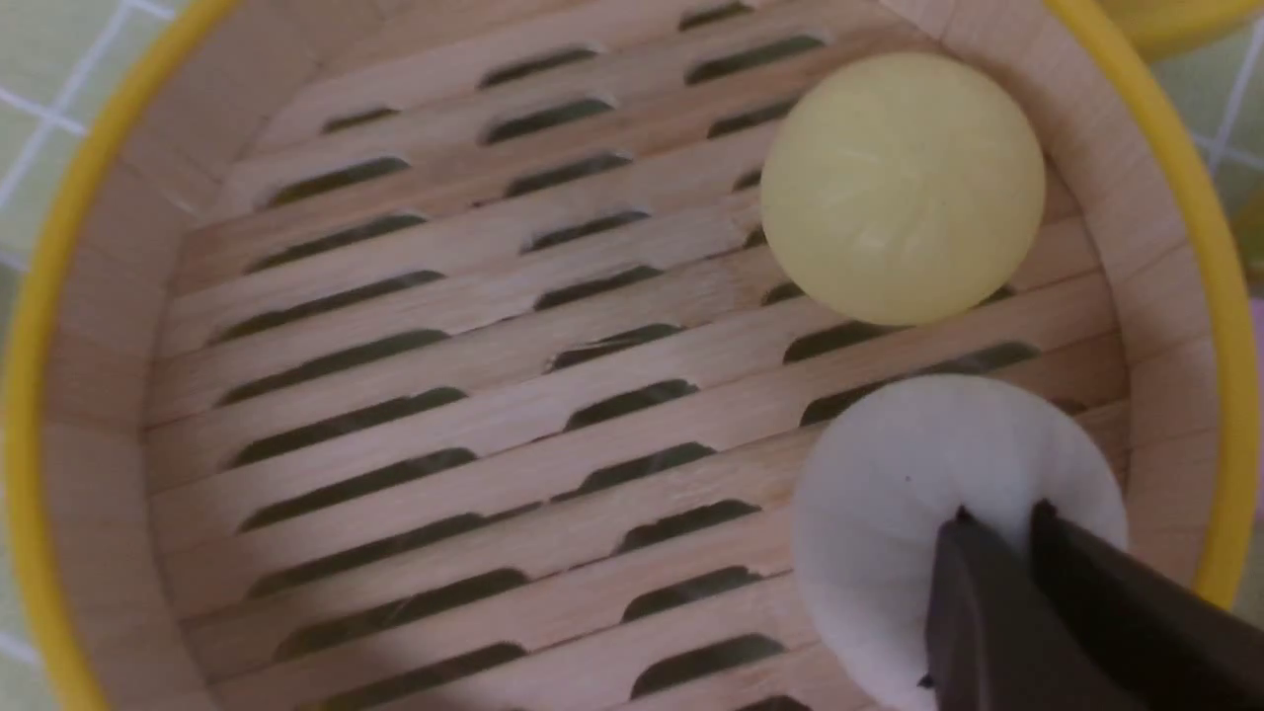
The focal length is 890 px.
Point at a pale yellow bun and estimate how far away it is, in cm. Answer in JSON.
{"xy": [905, 187], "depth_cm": 16.7}
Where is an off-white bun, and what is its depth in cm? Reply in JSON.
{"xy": [918, 475], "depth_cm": 11.8}
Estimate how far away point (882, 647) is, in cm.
11.9
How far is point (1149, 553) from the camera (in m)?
0.168
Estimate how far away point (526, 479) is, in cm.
19.2
